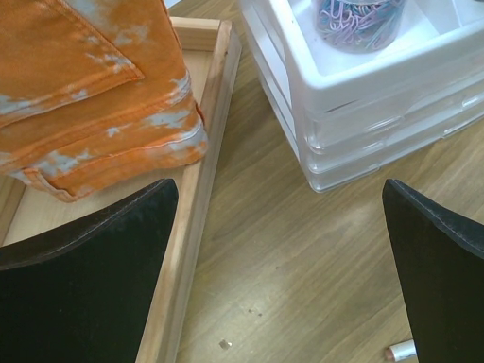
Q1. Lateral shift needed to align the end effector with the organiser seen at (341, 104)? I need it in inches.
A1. It comes to 1.4 inches right.

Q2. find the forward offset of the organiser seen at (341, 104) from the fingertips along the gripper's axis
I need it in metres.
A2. 0.077 metres forward.

